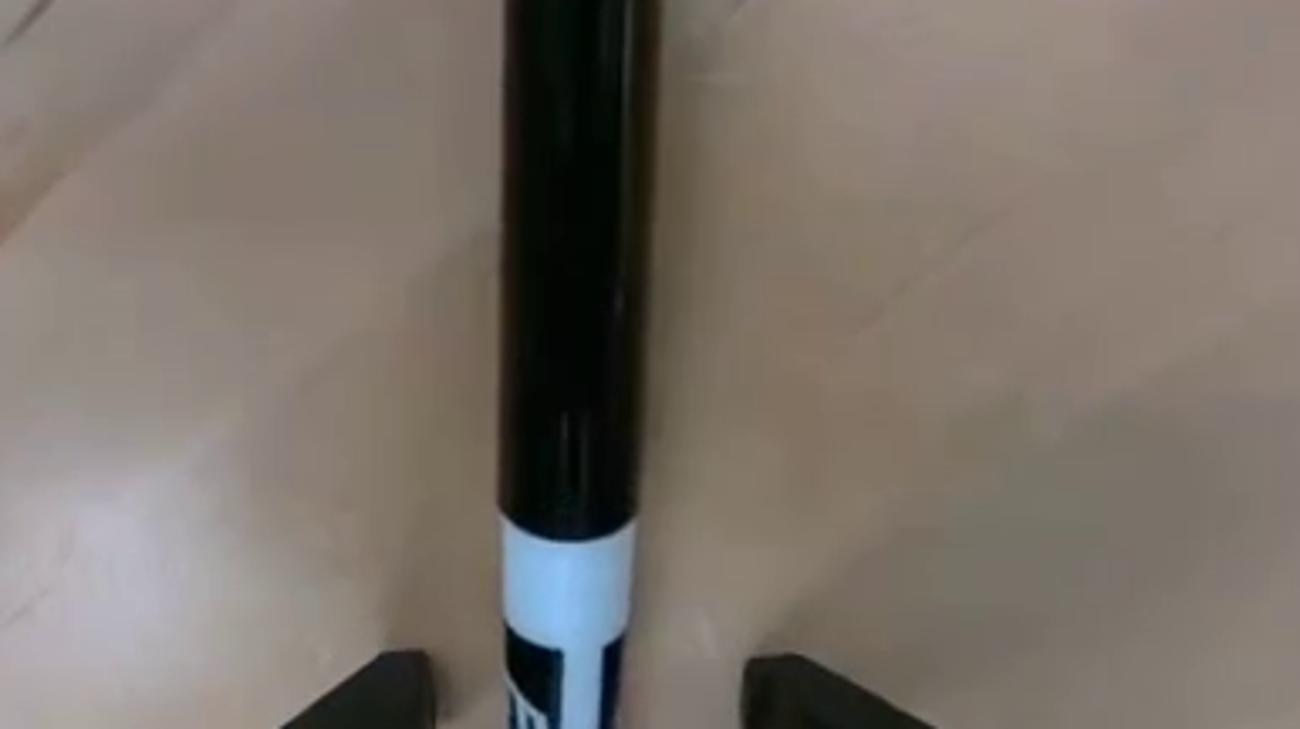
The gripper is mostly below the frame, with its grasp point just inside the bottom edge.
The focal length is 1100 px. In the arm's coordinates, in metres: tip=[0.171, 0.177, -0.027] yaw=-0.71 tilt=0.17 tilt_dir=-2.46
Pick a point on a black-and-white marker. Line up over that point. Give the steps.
Black-and-white marker: at (568, 477)
Spot straight below the gripper: (622, 706)
Offset right in the picture ≈ -0.006 m
Offset up in the picture ≈ 0.032 m
Picture right, in the arm's axes = (cos(yaw), sin(yaw)) = (cos(-0.71), sin(-0.71)) = (0.758, -0.652)
Picture up, in the arm's axes = (-sin(yaw), cos(yaw)) = (0.652, 0.758)
Move = offset right × picture right + offset up × picture up = -0.006 × (0.758, -0.652) + 0.032 × (0.652, 0.758) = (0.016, 0.028) m
New position = tip + move = (0.171, 0.177) + (0.016, 0.028) = (0.187, 0.205) m
Length of the move = √(0.016² + 0.028²) = 0.032 m
Lined up to begin with (within 0.02 m)? 0.032 ≥ 0.02, so no
